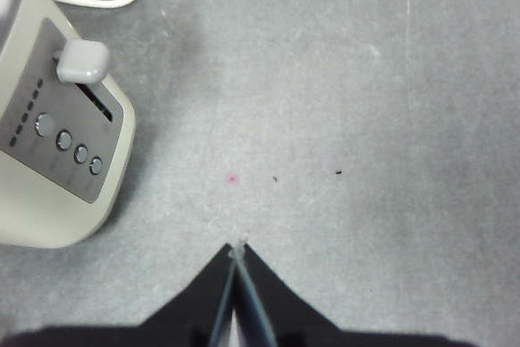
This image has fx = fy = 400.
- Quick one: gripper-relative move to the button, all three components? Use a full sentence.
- The TCP reaches the button after a tool-frame translation of 116 mm left, 14 mm up and 114 mm forward.
